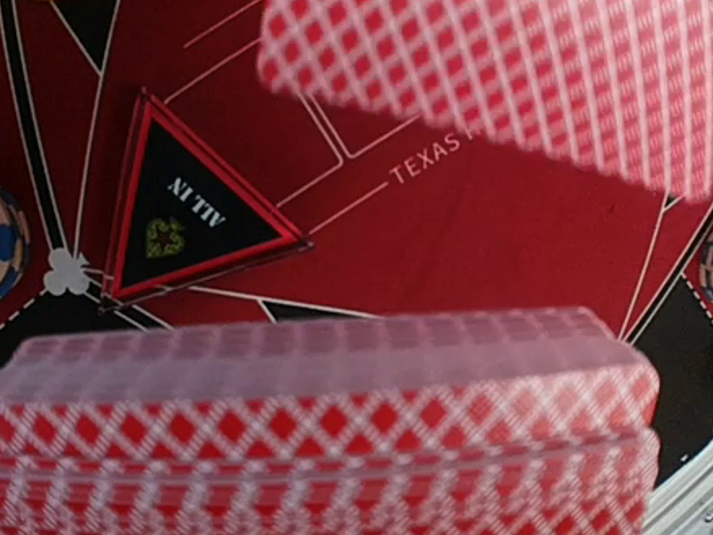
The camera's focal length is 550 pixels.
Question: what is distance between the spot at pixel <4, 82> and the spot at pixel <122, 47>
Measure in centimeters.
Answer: 4

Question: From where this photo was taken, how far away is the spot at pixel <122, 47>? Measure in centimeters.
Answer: 14

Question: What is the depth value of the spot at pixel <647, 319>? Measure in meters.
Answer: 0.21

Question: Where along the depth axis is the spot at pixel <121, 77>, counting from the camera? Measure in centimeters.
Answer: 14

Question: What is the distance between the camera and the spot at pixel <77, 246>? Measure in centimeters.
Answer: 15

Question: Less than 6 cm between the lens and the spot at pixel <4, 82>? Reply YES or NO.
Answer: NO

